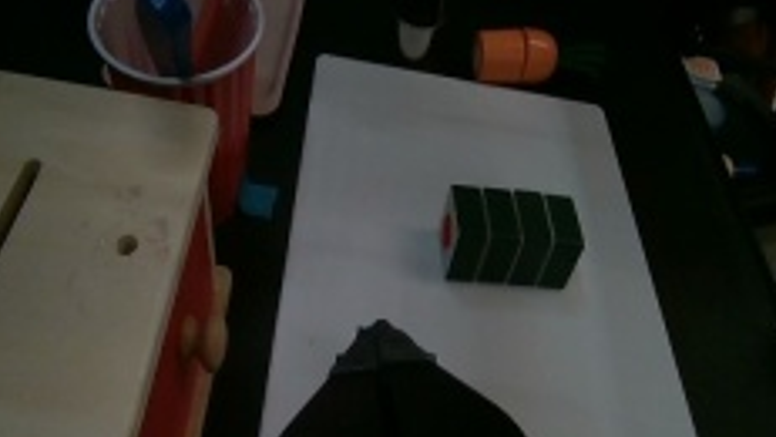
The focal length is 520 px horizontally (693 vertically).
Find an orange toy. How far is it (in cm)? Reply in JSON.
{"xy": [522, 55], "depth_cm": 49.2}
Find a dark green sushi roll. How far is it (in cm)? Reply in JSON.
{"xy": [512, 233], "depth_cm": 34.5}
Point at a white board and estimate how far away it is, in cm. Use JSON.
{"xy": [404, 139], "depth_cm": 44.7}
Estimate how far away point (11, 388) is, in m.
0.200
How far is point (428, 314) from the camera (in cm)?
35.6
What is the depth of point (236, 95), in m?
0.320
